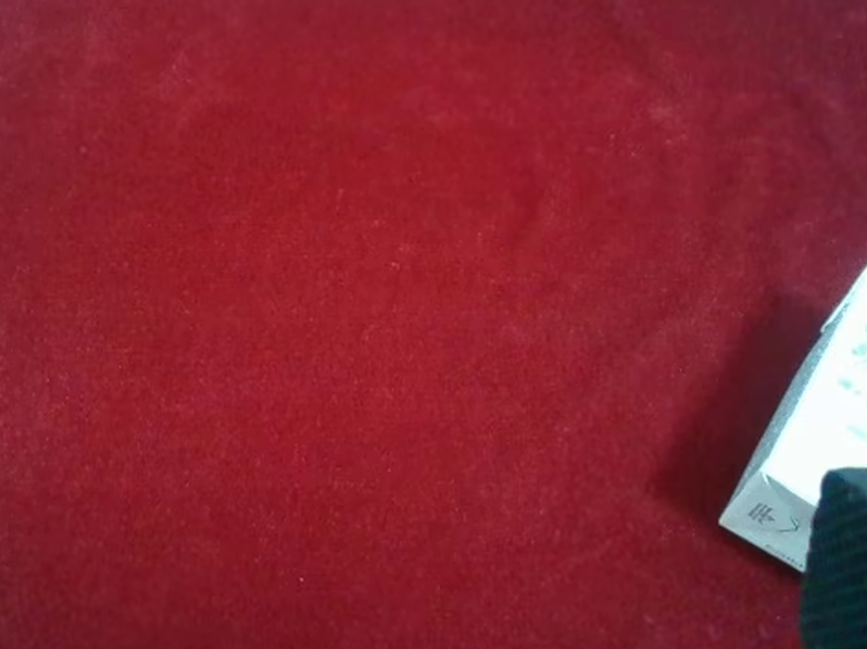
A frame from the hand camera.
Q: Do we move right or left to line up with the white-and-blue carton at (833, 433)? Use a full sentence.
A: With the gripper as reference, the white-and-blue carton at (833, 433) sits to the right.
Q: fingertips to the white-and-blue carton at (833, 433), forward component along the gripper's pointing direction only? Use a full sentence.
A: The approach-axis offset between the TCP and the white-and-blue carton at (833, 433) is 21.8 cm.
